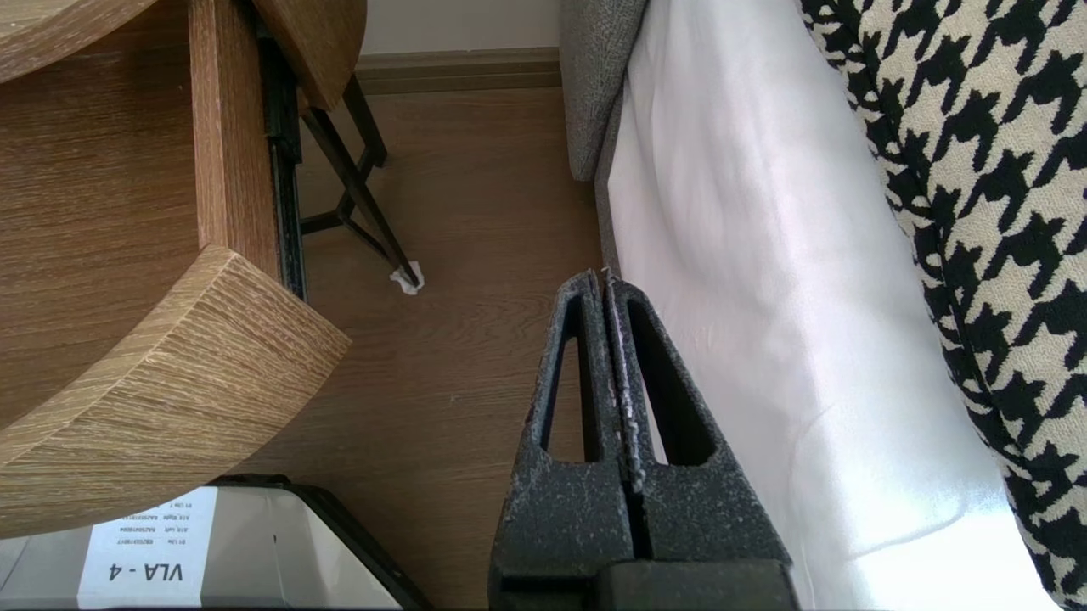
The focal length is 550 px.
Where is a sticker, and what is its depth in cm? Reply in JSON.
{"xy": [145, 552], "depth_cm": 46.1}
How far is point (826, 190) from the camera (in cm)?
22.1
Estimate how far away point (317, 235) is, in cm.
81.6
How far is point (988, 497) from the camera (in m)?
0.19
